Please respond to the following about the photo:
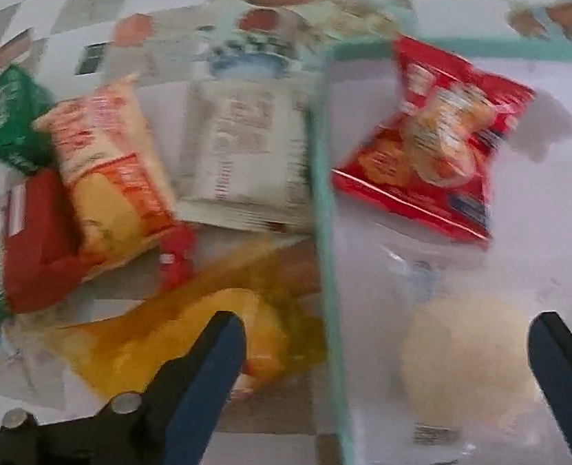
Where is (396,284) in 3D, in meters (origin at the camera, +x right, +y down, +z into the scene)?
(0.048, 0.023, 0.182)

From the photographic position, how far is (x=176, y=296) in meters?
0.157

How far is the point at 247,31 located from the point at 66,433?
22.8 cm

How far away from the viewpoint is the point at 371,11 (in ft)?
0.746

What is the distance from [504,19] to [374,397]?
0.231 metres

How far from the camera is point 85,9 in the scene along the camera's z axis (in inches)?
10.42

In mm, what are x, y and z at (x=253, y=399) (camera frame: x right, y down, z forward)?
(-17, 74, 180)

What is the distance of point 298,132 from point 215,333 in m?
0.115

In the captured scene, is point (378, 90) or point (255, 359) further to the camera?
point (378, 90)

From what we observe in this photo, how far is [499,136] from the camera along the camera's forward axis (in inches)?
6.53

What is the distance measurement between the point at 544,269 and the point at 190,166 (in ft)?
0.602

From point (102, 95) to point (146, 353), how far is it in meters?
0.126

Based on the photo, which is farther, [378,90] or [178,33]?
[178,33]

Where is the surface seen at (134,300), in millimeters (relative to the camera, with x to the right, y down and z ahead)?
(-76, 33, 199)

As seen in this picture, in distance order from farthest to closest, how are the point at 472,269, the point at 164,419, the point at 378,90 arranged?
1. the point at 378,90
2. the point at 472,269
3. the point at 164,419

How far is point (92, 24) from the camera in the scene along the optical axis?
0.258 metres

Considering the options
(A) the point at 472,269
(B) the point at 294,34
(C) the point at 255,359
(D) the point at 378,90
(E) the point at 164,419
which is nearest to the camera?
(E) the point at 164,419

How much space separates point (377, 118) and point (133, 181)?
0.122 meters

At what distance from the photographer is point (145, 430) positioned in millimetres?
75

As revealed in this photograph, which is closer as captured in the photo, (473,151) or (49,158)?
(473,151)

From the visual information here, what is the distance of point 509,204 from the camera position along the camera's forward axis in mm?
183

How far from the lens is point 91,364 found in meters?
0.150

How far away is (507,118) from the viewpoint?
6.35 inches
